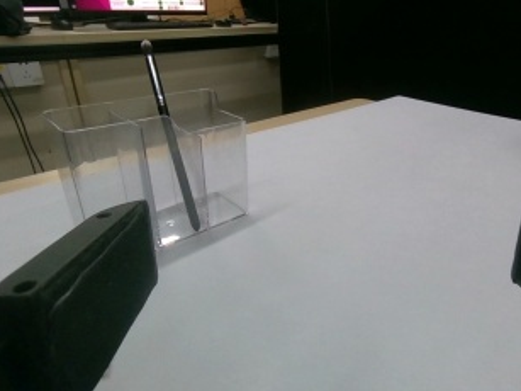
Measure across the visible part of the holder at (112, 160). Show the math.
Real span ~ 12.8 cm
Opposite edges: (62, 184), (244, 159)
Span in the image = sqrt((244 - 62)**2 + (184 - 159)**2) = 184 px
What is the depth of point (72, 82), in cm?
133.7
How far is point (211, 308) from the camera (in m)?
0.233
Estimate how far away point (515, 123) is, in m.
0.609
